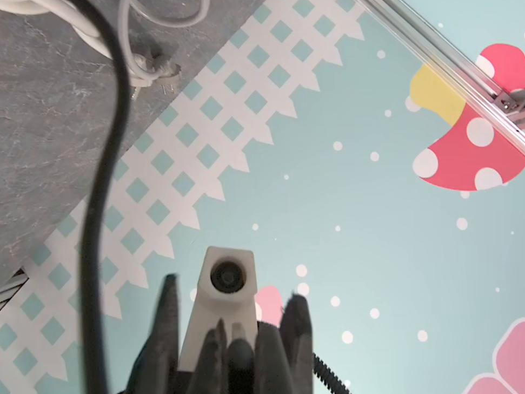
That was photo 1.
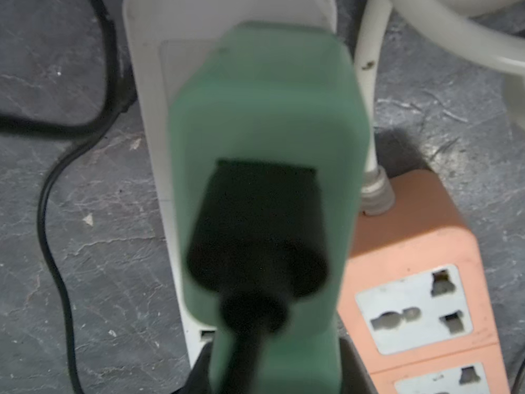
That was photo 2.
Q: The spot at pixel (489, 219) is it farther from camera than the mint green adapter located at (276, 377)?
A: Yep
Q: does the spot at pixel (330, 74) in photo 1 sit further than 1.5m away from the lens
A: Nope
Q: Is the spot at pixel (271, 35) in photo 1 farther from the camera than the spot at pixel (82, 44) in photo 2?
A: Yep
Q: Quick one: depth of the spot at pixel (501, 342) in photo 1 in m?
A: About 0.63m
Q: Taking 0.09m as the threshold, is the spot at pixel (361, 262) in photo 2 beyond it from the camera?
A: Yep
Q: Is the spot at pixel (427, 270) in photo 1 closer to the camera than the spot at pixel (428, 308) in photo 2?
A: Nope
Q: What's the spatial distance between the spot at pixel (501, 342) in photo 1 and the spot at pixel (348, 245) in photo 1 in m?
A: About 0.27m
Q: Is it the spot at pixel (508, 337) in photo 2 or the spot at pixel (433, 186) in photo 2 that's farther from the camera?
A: The spot at pixel (508, 337) in photo 2
